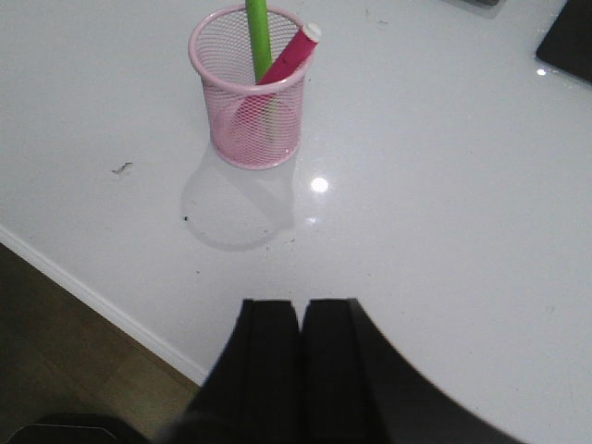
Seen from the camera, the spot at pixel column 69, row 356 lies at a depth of 104.8 cm.
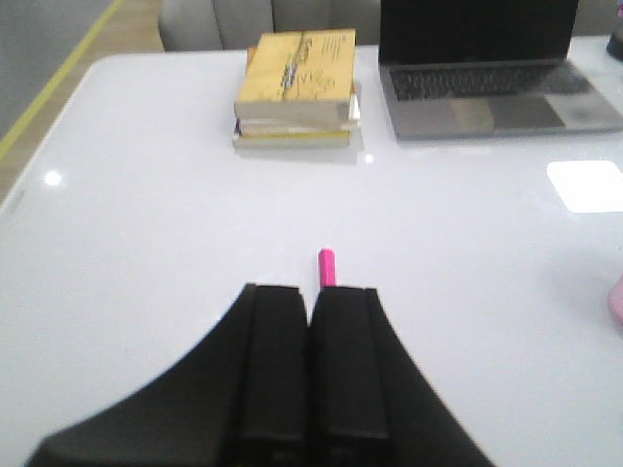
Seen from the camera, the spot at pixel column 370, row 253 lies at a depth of 52.5 cm.
